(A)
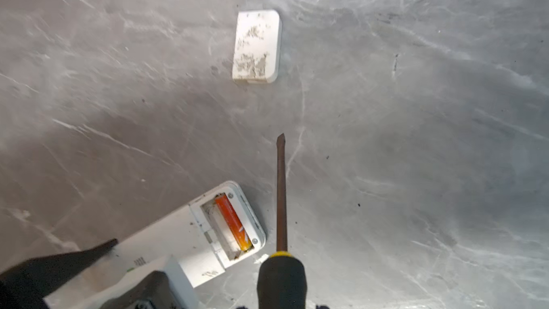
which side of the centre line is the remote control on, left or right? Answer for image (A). left
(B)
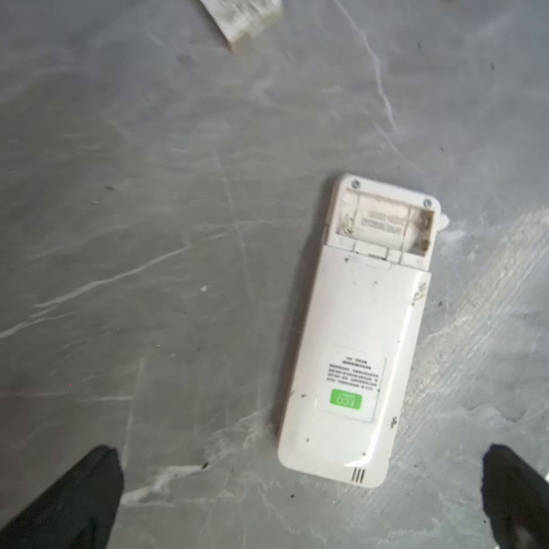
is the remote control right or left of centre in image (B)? right
